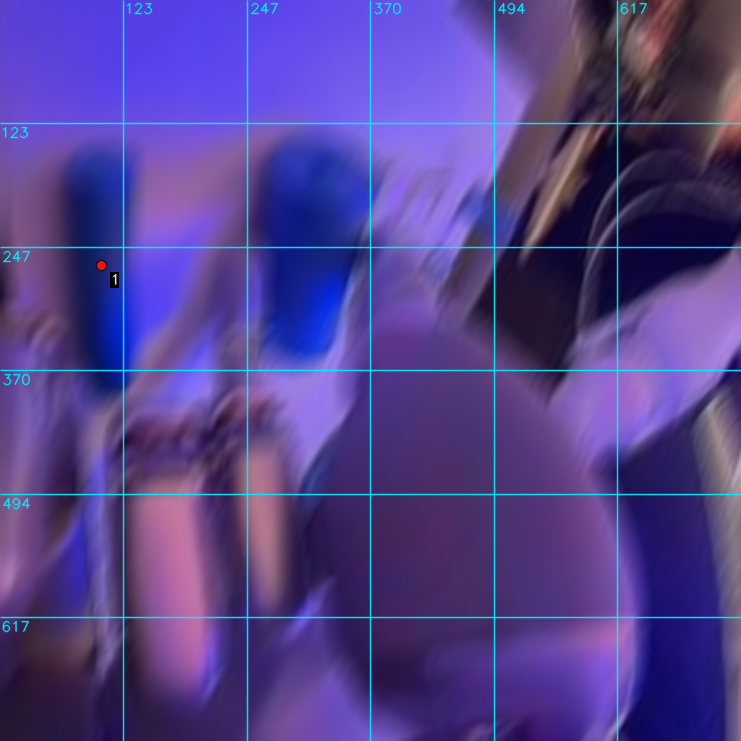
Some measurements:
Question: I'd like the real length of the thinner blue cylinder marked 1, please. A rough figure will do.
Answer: Around 50 millimeters

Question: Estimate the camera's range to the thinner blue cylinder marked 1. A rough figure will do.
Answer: Around 73 millimeters

